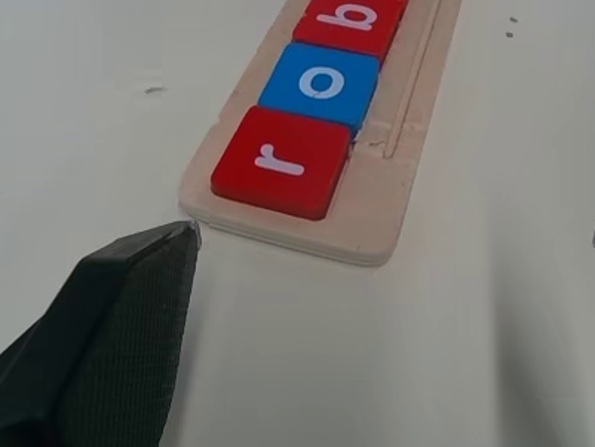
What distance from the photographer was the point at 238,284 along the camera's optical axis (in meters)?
0.155

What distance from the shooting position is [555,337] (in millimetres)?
144

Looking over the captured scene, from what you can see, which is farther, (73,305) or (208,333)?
(208,333)

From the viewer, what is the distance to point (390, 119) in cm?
17.7

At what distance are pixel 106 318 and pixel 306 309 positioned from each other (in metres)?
0.083

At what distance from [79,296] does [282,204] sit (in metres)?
0.083

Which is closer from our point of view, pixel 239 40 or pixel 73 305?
pixel 73 305

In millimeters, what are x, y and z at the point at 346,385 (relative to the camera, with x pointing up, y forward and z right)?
(-37, 138, 11)

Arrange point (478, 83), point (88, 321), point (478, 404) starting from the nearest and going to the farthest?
1. point (88, 321)
2. point (478, 404)
3. point (478, 83)

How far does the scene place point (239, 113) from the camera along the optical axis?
0.180 meters

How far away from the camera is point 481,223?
16.3cm

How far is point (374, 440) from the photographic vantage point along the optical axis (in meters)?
0.131

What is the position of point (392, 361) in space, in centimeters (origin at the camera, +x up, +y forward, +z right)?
(-3.3, 14.1, 2.3)

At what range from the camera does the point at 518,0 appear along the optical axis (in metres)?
0.225

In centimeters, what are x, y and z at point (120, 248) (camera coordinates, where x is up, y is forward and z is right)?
(-0.4, 8.8, -2.5)

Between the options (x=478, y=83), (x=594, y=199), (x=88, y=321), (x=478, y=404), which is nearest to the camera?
(x=88, y=321)

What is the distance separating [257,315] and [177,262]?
0.056m

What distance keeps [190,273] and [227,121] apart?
8.3 cm

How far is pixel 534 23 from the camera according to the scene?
21.6cm

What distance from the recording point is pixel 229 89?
199mm

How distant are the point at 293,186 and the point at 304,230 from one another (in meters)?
0.012

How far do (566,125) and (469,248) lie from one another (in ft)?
0.204

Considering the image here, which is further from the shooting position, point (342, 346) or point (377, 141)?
point (377, 141)
